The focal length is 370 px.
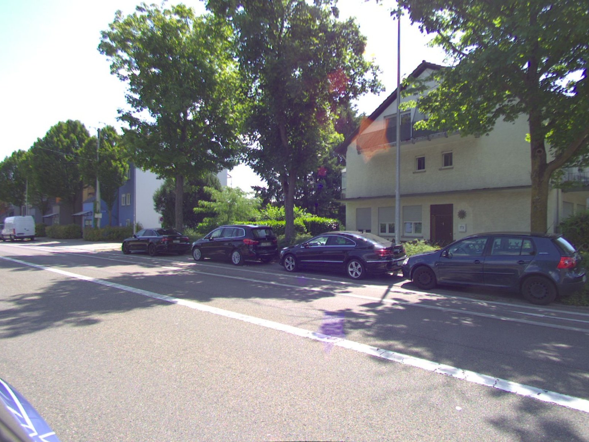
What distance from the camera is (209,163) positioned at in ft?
77.2

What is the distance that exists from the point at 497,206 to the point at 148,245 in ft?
57.2

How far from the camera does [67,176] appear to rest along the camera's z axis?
42.7 meters

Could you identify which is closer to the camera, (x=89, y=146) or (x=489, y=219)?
(x=489, y=219)

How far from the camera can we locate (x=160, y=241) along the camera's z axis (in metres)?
18.9

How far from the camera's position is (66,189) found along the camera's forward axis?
138ft

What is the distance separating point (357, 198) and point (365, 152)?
2.73 m

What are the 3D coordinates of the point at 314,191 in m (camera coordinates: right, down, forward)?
(2.07, -2.90, 36.99)

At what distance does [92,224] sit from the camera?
39937mm

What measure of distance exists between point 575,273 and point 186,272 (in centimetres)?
1063

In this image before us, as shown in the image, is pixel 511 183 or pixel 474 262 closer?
pixel 474 262

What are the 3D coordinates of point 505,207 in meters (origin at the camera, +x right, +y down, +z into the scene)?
(9.85, -0.61, 16.72)

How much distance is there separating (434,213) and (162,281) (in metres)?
14.7

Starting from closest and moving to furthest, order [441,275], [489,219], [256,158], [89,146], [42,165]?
[441,275], [256,158], [489,219], [89,146], [42,165]

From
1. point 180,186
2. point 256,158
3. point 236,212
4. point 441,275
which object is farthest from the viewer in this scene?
point 236,212

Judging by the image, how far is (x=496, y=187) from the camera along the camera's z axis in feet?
52.3

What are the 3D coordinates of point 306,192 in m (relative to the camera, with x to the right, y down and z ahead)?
(1.25, -2.86, 38.16)

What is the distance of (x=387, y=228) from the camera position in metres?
22.0

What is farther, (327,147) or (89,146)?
(89,146)

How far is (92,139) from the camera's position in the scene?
3679cm

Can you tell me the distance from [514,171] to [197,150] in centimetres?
1840

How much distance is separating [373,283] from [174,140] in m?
16.4

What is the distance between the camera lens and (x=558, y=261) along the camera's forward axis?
7.42 metres
